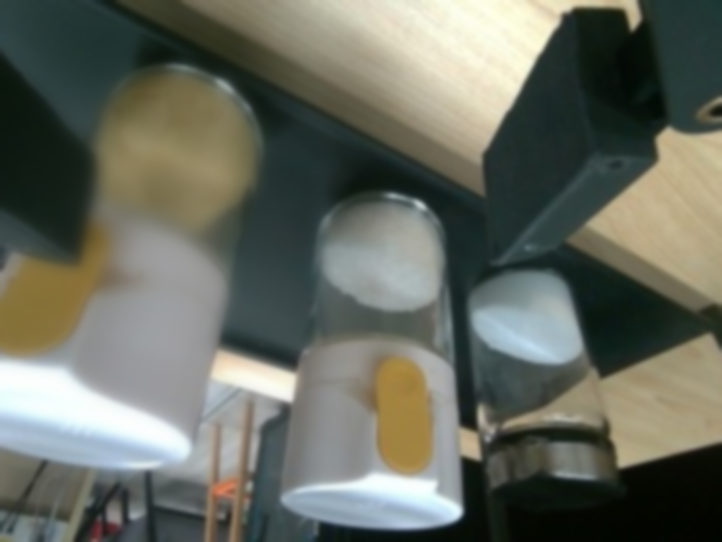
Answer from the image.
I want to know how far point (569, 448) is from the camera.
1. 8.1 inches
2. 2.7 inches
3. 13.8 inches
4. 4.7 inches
1
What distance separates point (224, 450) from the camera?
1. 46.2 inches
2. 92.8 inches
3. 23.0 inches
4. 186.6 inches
2
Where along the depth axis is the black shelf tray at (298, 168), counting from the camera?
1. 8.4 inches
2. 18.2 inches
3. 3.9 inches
1
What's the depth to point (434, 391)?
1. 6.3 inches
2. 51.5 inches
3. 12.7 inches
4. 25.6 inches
1
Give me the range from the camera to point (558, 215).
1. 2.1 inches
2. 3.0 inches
2
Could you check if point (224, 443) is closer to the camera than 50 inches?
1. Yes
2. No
2
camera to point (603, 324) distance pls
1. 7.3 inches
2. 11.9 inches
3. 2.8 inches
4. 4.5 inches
2
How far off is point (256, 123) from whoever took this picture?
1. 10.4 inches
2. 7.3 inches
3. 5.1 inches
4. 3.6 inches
2
